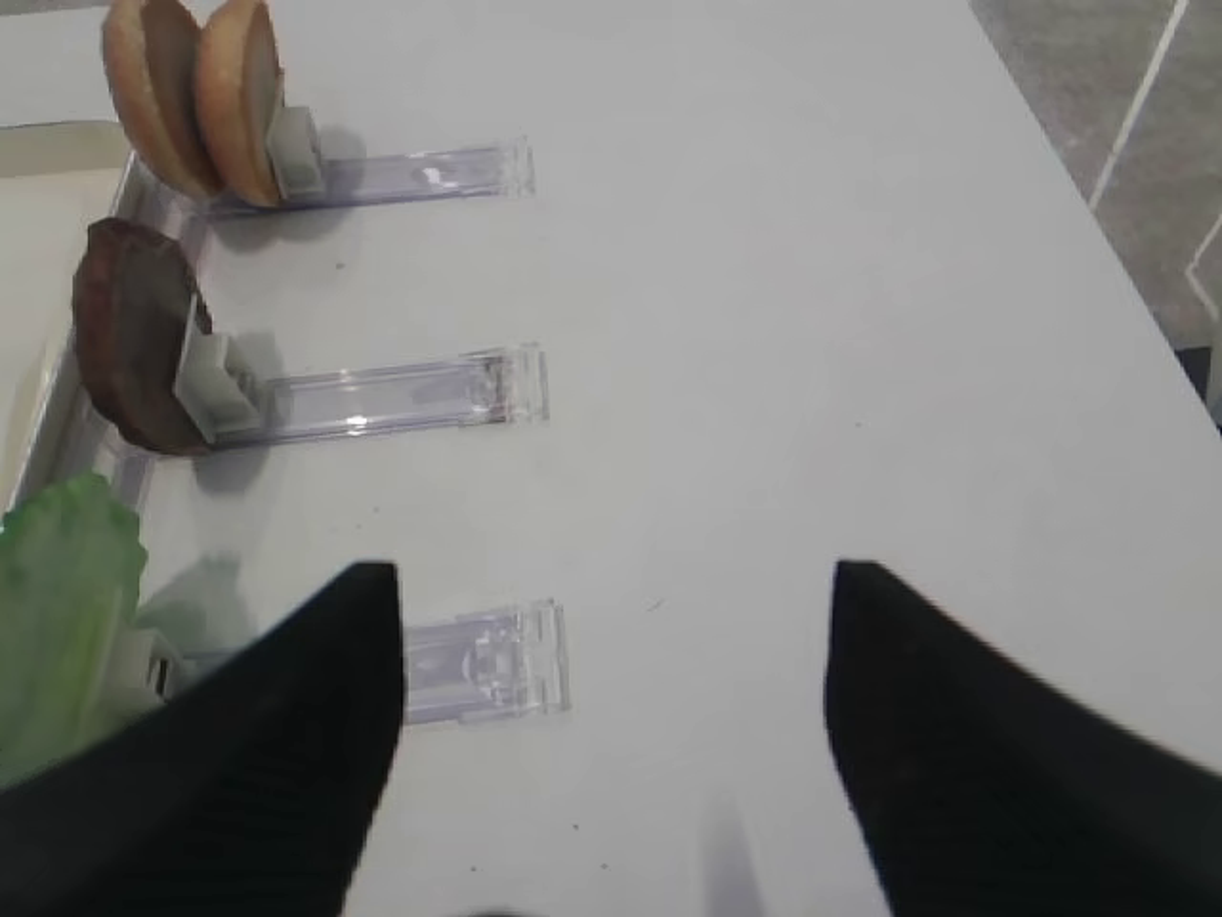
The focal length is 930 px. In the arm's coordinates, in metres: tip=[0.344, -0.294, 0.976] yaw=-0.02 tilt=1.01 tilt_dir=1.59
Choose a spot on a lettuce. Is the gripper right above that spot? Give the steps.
Lettuce: pixel (67, 612)
Where the gripper would land: (648, 904)
Error right in the image ≈ -0.168 m
Error up in the image ≈ 0.069 m
Image right, in the arm's axes = (cos(yaw), sin(yaw)) = (cos(-0.02), sin(-0.02)) = (1.000, -0.020)
Image up, in the arm's axes = (-sin(yaw), cos(yaw)) = (0.020, 1.000)
Move = error right * image right + error up * image up = -0.168 * (1.000, -0.020) + 0.069 * (0.020, 1.000) = (-0.167, 0.072) m
New position = tip + move = (0.344, -0.294) + (-0.167, 0.072) = (0.177, -0.222) m
Distance to move = sqrt((-0.167)^2 + 0.072^2) = 0.182 m
Lined up (within 0.02 m)? 0.182 >= 0.02, so no
